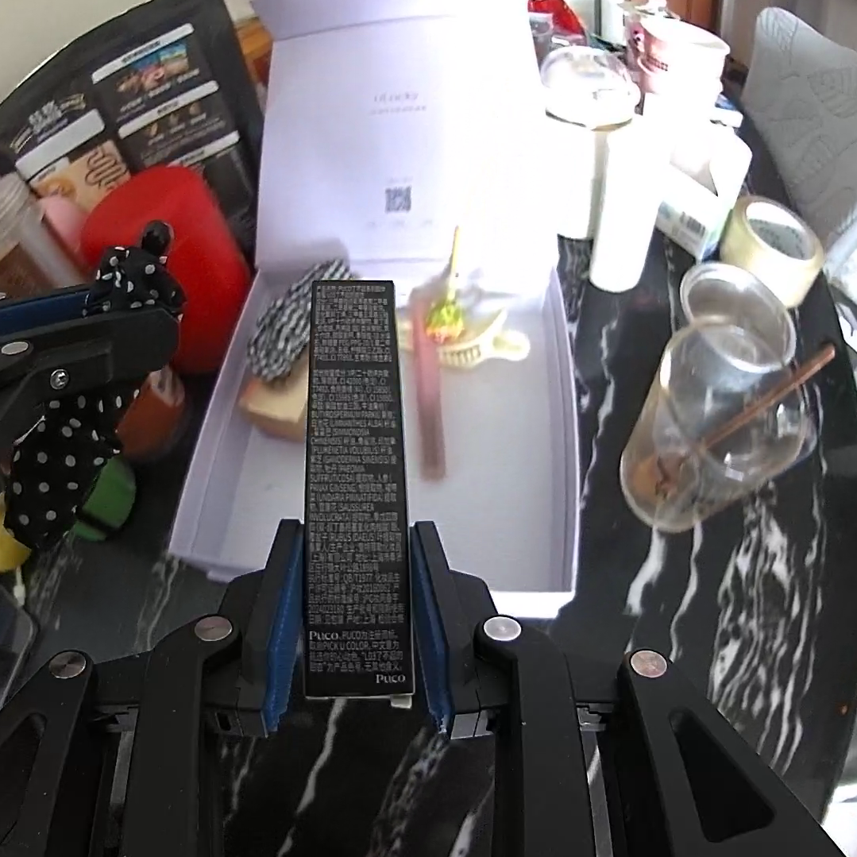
depth from camera for the dark marbled table at 726,577
Use a full sentence.
=> In camera coordinates, the dark marbled table at 726,577 has a depth of 23.1cm.
gripper aperture needed for the long black carton at 356,465? Use a full sentence.
=> The true width of the long black carton at 356,465 is 2.5cm.
Depth to the lilac tray at 568,434, please. Use a full sentence.
=> The estimated depth of the lilac tray at 568,434 from the camera is 25.9cm.
How far away does the long black carton at 356,465 sit from the point where this was shot? Use a full sentence.
=> Along the camera's viewing axis, the long black carton at 356,465 is 12.1cm out.
What distance separates the dark marbled table at 726,577 from the lilac tray at 568,434? Use a full sentence.
=> The lilac tray at 568,434 lies at a distance from the dark marbled table at 726,577 of about 14.9cm.
